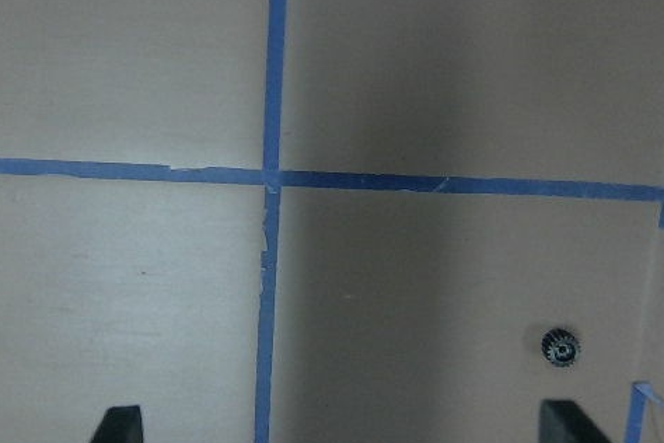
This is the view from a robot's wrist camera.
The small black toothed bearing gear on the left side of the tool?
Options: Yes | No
No
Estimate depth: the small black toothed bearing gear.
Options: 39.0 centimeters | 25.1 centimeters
39.0 centimeters
